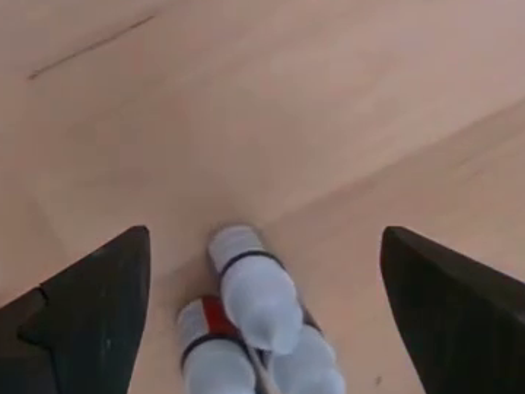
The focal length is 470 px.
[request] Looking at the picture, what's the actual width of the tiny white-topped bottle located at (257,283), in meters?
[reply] 0.017m.
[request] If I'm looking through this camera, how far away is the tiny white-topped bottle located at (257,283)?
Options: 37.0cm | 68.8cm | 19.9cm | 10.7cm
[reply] 10.7cm
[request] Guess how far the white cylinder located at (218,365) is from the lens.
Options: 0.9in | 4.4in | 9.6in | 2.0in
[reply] 4.4in
